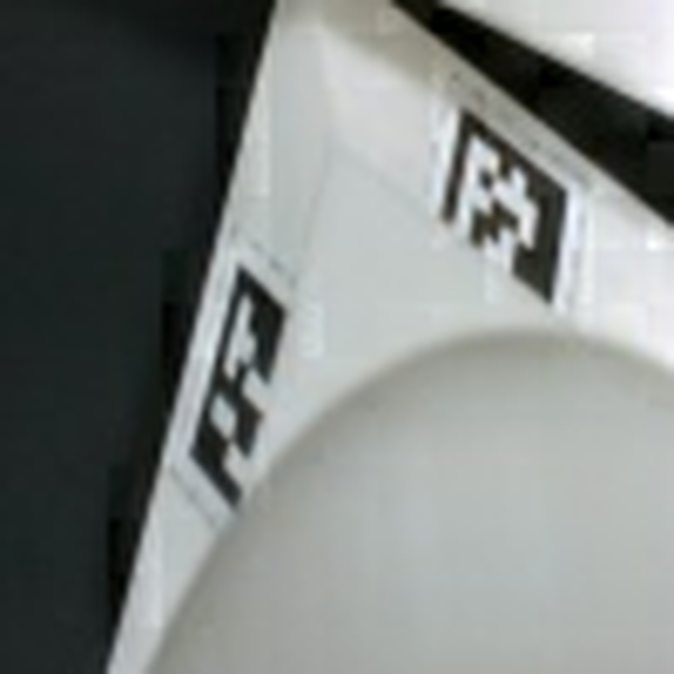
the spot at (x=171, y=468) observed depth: 18.4 centimetres.
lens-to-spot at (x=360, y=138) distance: 17.3 centimetres.
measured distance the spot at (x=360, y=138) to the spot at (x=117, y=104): 4.6 centimetres.
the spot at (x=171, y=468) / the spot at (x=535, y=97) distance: 7.1 centimetres.
